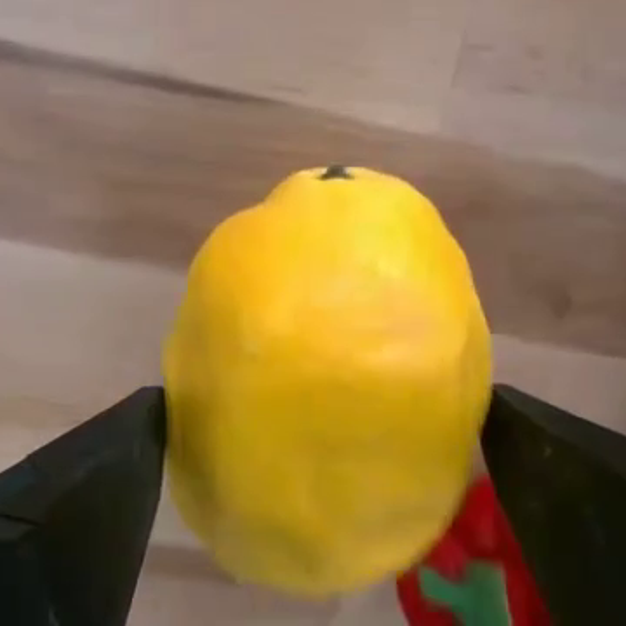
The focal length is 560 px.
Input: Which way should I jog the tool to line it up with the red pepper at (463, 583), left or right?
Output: Right.
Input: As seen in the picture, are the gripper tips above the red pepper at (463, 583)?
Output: Yes.
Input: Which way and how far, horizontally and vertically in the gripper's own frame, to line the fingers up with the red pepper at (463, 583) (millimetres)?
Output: Right 36 millimetres / down 60 millimetres.
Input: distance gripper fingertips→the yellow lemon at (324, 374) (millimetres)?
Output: 25 millimetres.
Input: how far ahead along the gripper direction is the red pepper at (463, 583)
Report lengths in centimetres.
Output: 1.5 centimetres.
